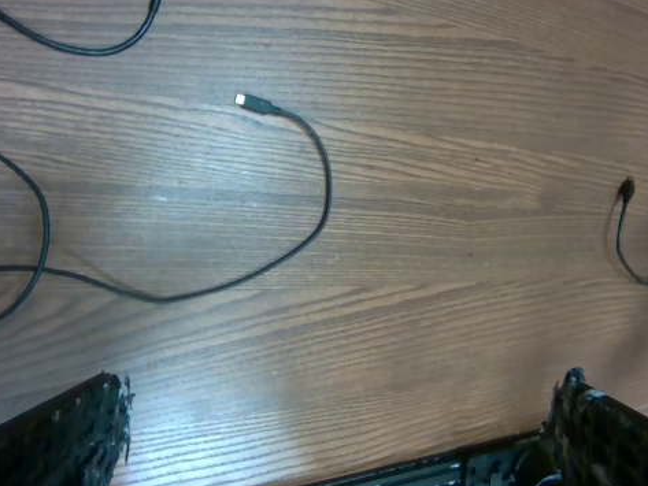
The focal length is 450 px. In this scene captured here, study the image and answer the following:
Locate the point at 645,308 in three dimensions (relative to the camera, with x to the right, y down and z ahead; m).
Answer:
(0.490, 0.100, 0.648)

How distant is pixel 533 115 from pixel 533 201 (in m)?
0.10

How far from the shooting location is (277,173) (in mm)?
415

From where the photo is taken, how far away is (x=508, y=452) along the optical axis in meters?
0.53

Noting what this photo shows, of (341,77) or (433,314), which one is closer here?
(341,77)

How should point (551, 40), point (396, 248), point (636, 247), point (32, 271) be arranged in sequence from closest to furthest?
point (32, 271), point (396, 248), point (551, 40), point (636, 247)

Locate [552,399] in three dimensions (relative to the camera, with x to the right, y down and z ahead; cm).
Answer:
(30.8, 21.0, 58.1)

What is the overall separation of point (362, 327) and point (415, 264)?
0.09 metres

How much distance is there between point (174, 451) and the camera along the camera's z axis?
40.5cm

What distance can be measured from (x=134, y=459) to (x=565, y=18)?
2.204 feet

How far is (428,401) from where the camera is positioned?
508 mm

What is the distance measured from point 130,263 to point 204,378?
0.12 meters

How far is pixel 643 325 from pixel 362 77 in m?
0.58

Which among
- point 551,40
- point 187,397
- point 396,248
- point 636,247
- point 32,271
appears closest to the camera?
point 32,271

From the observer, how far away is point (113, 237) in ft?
1.21

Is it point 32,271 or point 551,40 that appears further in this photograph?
point 551,40

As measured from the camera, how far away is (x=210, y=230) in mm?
397

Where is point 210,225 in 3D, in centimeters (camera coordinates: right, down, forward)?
(-9.9, -1.6, 39.7)

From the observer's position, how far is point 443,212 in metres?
0.49

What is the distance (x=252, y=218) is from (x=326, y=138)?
0.10m

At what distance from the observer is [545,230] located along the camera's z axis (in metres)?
0.55

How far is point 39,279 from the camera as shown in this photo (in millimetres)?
352

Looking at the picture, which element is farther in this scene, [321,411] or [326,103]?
[321,411]
